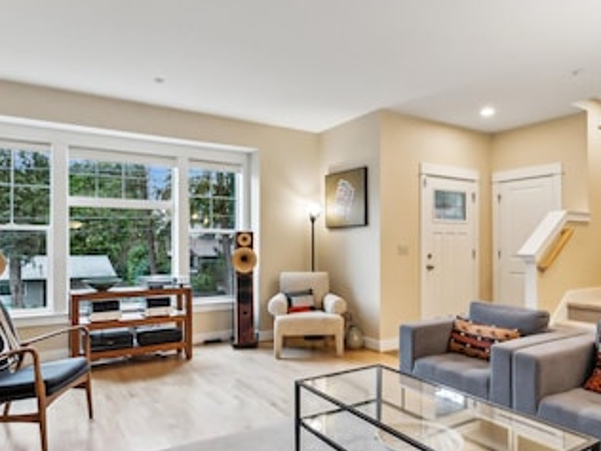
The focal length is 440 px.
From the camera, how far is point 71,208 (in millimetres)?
4580

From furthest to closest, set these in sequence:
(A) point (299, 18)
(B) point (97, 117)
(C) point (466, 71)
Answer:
(B) point (97, 117) → (C) point (466, 71) → (A) point (299, 18)

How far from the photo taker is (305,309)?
16.3 ft

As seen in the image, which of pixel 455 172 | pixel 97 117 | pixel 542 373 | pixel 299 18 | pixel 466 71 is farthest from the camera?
pixel 455 172

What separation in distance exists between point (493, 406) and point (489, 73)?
2.81 meters

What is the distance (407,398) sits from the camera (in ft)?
7.85

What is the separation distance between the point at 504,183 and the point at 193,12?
14.2 ft

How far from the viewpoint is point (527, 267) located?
409 cm

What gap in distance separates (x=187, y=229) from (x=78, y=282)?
1.25 meters

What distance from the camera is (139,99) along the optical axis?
4609 mm

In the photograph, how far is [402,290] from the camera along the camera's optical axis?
16.1 feet

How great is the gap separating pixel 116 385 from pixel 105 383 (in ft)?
0.42

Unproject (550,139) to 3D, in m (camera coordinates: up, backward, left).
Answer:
(0.98, -5.12, -2.89)

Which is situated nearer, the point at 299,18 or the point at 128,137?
the point at 299,18

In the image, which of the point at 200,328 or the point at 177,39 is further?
the point at 200,328

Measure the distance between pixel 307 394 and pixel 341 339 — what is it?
5.14 feet

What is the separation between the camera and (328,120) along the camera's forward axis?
17.4ft

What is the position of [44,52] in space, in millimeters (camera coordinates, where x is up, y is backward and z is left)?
(1318, -3438, 1952)

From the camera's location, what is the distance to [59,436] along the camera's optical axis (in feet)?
8.86

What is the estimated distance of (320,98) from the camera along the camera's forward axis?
4.47 m

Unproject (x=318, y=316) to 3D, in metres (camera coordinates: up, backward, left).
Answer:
(-0.96, -4.64, -0.19)

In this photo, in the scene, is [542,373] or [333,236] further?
[333,236]

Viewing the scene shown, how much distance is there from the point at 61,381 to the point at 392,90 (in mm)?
3547
